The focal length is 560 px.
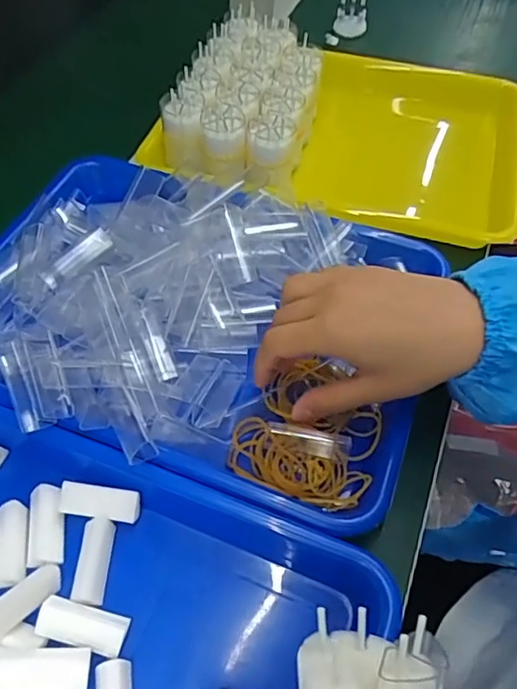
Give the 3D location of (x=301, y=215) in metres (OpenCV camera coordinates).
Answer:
(0.032, -0.096, 0.428)

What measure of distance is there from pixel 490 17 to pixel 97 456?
29.01 inches

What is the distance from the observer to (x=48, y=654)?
0.264 meters

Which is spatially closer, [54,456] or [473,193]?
[54,456]

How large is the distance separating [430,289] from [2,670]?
298 millimetres

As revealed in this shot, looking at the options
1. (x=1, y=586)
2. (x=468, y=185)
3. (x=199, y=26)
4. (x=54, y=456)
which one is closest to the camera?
(x=1, y=586)

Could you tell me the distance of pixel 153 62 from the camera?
119.1cm

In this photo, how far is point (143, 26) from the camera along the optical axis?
3.737 feet

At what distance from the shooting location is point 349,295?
32.6 cm

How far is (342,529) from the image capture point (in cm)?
31.0

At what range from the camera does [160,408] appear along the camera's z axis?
0.359m

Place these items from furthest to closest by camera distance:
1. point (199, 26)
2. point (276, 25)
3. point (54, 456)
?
point (199, 26) > point (276, 25) > point (54, 456)

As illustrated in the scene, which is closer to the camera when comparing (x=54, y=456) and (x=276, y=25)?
(x=54, y=456)

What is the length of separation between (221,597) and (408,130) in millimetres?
539

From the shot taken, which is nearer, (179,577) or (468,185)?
(179,577)

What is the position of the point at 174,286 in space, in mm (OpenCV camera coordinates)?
(-59, -40, 394)

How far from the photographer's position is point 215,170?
0.498m

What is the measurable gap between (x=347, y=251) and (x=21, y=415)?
0.276m

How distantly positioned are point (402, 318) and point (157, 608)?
0.214m

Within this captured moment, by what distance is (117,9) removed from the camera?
112.8 centimetres

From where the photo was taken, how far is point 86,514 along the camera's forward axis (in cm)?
31.7

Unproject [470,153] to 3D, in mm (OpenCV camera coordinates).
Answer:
(232, -208, 645)

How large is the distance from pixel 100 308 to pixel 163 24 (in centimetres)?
96.2
